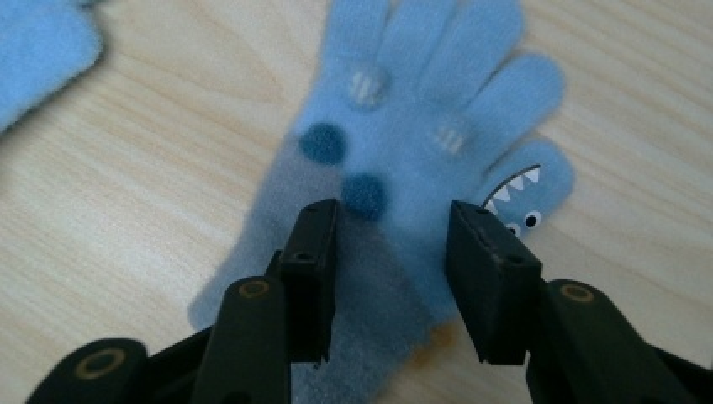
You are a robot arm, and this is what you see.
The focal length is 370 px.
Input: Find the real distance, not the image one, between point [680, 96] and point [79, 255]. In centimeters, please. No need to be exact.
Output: That's roughly 20 cm.
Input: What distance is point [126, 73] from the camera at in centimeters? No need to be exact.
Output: Somewhere near 12 cm.
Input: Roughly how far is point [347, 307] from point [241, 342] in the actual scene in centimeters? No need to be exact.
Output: Best guess: 6 cm.
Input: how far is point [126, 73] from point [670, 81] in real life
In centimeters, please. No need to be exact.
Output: Around 18 cm.
